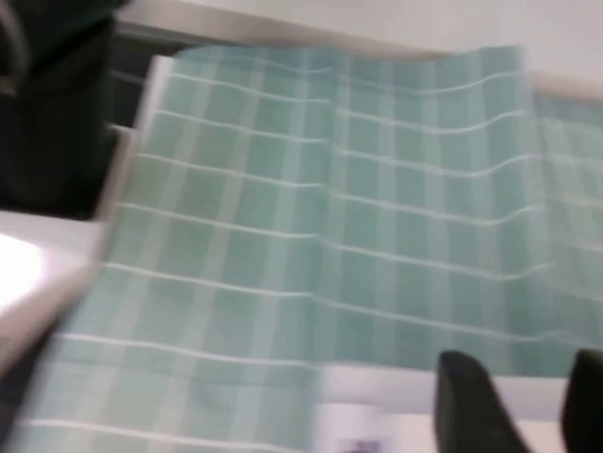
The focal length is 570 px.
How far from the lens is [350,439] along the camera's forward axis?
25.9 cm

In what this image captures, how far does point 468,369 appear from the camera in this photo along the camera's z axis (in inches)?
4.03

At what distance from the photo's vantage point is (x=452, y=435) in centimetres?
8.3

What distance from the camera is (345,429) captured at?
0.262m

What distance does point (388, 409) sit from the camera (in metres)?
0.275

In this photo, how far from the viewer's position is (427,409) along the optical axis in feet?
0.924

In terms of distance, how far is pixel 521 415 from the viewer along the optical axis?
0.948ft
